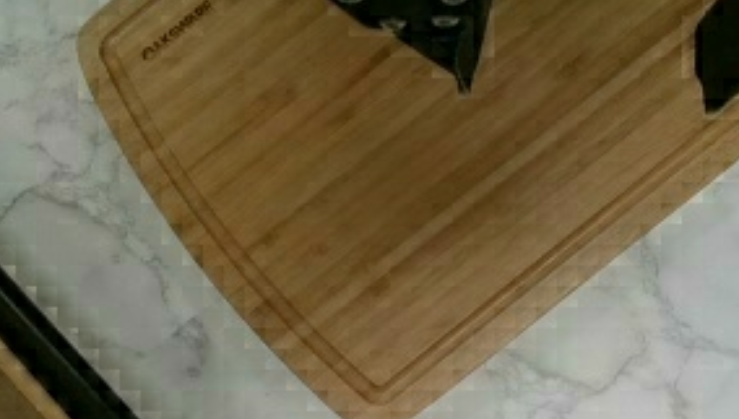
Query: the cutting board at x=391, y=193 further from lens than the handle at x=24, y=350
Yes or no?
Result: Yes
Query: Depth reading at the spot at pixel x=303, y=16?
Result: The camera is 47 centimetres from the spot at pixel x=303, y=16.
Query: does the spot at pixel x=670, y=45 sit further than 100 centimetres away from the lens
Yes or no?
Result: No
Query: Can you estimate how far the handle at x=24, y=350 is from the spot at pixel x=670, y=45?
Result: That's roughly 36 centimetres.
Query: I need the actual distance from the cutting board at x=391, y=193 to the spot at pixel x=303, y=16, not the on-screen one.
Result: roughly 11 centimetres
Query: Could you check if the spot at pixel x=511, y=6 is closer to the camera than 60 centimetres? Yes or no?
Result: Yes
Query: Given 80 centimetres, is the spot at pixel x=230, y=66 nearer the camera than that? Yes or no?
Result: Yes
